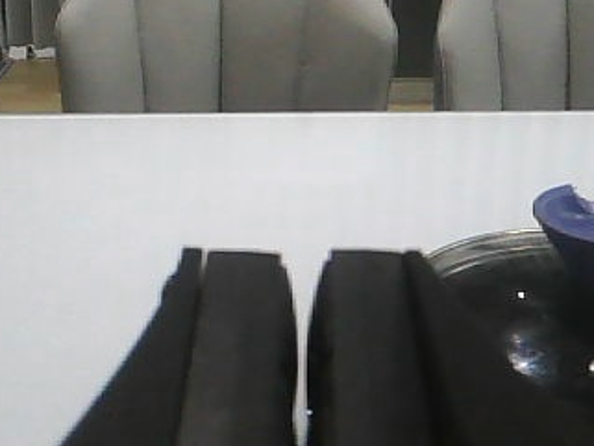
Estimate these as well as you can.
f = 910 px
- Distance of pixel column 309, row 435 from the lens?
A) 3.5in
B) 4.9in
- A
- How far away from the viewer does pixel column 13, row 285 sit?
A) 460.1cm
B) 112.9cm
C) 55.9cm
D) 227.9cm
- C
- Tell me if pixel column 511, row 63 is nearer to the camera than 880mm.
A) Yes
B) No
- B
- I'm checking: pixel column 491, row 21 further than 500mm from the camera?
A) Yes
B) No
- A
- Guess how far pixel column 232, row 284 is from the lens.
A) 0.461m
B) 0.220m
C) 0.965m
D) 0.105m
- D
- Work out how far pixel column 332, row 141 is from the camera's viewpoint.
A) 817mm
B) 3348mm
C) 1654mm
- A
